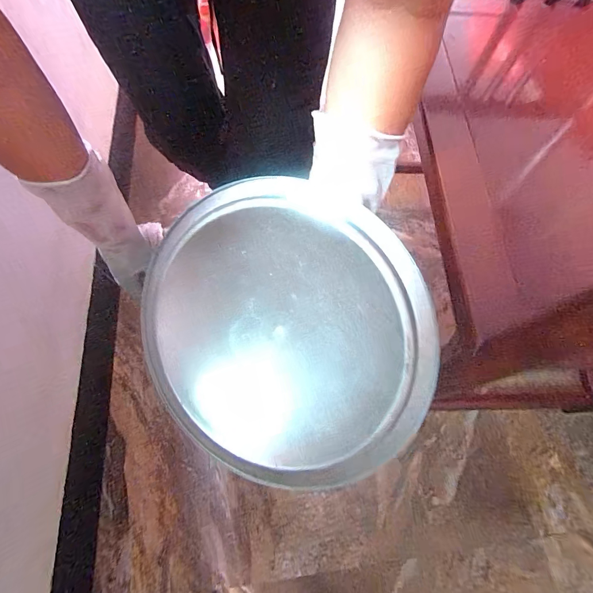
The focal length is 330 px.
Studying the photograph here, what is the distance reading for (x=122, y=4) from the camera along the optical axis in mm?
375

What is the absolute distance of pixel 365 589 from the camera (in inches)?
22.17

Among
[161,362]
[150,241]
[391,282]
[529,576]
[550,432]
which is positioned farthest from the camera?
[550,432]

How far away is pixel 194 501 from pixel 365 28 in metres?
0.732

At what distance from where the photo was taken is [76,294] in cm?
59.9

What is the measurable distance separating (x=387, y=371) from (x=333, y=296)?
76mm

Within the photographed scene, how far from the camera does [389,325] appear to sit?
0.833ft

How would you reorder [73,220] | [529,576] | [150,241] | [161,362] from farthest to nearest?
1. [529,576]
2. [150,241]
3. [73,220]
4. [161,362]

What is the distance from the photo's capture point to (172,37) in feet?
1.340

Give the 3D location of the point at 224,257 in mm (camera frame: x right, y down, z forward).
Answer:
(-67, -36, 307)

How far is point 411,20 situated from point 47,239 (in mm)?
579

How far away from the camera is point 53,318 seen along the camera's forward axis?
0.531 m

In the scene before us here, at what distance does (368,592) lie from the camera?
562 millimetres

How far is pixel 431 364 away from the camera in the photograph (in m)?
0.244

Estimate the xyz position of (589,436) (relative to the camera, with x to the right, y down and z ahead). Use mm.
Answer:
(605, 289, 676)

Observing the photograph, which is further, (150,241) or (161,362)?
(150,241)

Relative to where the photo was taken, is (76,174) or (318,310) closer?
(318,310)

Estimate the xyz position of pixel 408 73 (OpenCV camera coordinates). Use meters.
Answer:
(0.083, -0.165, 0.242)

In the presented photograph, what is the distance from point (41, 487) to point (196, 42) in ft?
2.154

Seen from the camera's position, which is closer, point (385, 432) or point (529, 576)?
point (385, 432)

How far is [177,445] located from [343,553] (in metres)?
0.364

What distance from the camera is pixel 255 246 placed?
0.295m

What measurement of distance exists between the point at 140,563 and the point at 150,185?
2.919 ft
